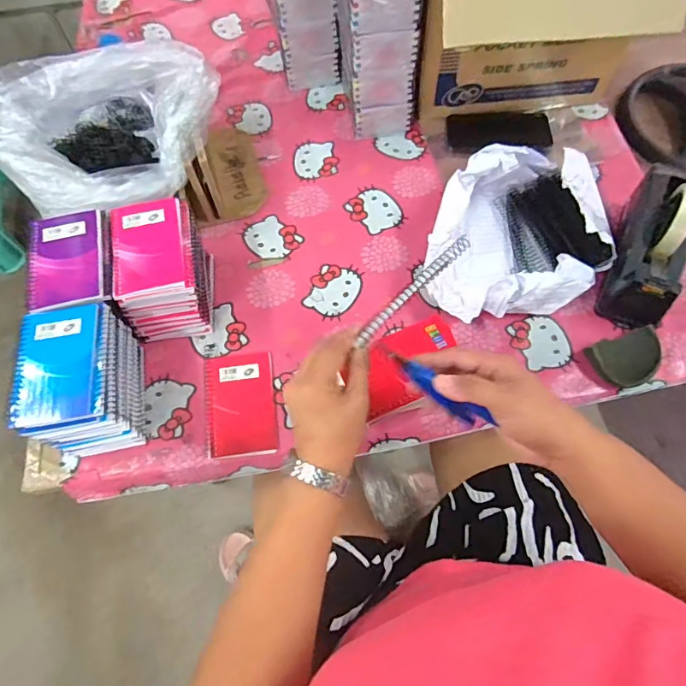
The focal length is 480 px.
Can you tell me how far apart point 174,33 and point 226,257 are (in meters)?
0.525

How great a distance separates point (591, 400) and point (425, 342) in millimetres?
249

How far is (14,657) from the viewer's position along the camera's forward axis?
1.122m

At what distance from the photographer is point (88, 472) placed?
22.71 inches

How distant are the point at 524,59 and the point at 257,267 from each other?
19.87 inches

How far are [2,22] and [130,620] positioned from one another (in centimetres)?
183.3

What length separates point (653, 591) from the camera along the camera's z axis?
0.301 meters

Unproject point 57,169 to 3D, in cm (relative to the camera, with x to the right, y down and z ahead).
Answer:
(-35.6, -21.6, 60.4)

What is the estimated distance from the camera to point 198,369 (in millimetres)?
639

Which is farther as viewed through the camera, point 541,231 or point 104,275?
point 541,231

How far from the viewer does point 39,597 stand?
1.178 metres

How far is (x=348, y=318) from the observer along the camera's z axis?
0.666m

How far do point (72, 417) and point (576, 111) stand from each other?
0.868 meters

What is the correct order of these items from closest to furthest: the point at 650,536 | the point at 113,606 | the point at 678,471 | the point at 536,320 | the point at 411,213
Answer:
the point at 650,536 < the point at 536,320 < the point at 411,213 < the point at 113,606 < the point at 678,471

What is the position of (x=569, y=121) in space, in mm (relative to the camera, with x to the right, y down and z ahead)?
(373, -366, 797)

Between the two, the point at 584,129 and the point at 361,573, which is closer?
the point at 361,573

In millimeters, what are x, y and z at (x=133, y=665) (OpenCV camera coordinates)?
(-494, 760, 1139)

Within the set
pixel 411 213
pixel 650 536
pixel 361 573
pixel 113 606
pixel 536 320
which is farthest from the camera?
pixel 113 606

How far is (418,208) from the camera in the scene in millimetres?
741

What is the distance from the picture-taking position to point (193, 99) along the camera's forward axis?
0.656 meters

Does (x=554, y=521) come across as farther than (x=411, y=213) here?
No

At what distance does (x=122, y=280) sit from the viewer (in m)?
0.558

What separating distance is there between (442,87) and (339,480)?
64.7cm
